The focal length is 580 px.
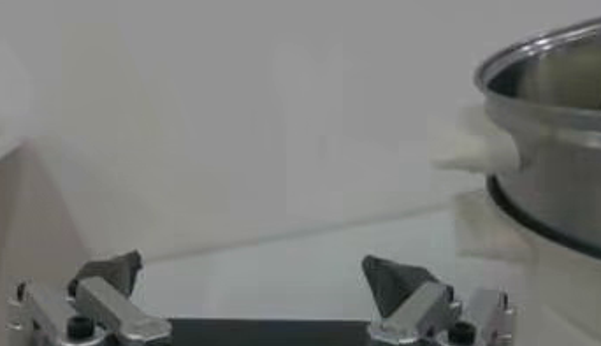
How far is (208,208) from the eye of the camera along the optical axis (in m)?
0.736

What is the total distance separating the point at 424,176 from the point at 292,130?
16.9 centimetres

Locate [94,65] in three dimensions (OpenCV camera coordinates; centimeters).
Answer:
(-25.3, -13.0, 67.5)

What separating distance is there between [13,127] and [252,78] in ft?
1.028

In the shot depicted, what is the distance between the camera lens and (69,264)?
2.507ft

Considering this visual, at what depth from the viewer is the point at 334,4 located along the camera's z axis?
0.658m

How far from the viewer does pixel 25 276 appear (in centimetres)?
77.0

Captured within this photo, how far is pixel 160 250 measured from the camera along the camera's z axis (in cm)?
75.4

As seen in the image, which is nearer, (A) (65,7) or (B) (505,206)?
(B) (505,206)

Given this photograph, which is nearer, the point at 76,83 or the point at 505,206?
the point at 505,206

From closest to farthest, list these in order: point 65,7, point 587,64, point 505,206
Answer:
point 505,206 < point 587,64 < point 65,7

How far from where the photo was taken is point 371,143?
0.711 meters

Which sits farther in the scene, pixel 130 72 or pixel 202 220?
pixel 202 220

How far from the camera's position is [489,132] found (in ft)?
1.102

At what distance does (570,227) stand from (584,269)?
0.022 meters

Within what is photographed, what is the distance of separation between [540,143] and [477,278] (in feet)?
1.009

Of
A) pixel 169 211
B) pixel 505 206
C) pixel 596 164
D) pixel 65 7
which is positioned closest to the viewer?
pixel 596 164

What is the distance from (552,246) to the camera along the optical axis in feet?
1.047

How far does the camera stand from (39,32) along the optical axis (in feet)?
2.170

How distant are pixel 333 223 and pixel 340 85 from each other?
175 mm

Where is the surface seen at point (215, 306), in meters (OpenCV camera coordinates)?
(-0.093, 0.143, 0.629)

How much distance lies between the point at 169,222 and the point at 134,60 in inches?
8.36

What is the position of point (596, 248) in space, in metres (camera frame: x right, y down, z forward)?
(0.139, 0.035, 0.294)
